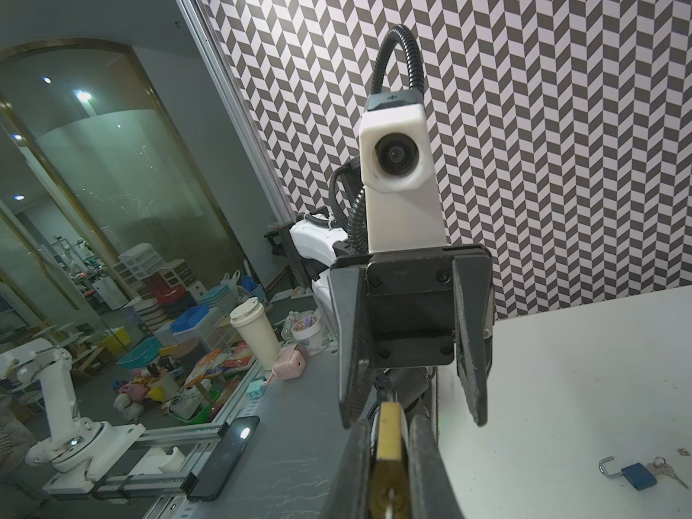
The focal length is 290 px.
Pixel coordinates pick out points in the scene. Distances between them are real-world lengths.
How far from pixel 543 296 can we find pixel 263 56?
815 millimetres

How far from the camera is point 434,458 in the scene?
2.63 inches

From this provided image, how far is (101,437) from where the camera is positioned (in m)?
0.739

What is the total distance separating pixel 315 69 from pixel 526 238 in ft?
1.884

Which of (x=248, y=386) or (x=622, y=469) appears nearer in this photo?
(x=622, y=469)

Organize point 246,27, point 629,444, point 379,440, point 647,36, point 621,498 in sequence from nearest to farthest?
1. point 379,440
2. point 621,498
3. point 629,444
4. point 647,36
5. point 246,27

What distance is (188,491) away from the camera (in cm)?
58.4

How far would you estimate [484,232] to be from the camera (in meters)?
0.648

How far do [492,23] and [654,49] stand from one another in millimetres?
280

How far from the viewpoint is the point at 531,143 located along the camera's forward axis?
55.5cm

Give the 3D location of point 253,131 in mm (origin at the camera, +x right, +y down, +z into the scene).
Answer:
(-202, -269, 701)

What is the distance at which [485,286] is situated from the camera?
0.136m

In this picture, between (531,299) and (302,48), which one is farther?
(531,299)

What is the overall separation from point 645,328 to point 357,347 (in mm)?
666

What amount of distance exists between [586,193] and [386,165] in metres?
0.647

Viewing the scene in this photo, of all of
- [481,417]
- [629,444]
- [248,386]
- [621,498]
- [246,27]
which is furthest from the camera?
[248,386]

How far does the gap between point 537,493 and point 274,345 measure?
66.6 cm

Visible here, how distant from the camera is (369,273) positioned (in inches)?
6.63

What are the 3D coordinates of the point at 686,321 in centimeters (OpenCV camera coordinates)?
(63.6, 10.5, 44.9)

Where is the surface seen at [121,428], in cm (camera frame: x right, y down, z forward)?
(-55.8, 40.2, 78.3)

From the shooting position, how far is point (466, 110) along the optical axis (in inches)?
22.35

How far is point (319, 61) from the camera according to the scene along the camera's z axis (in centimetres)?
61.6
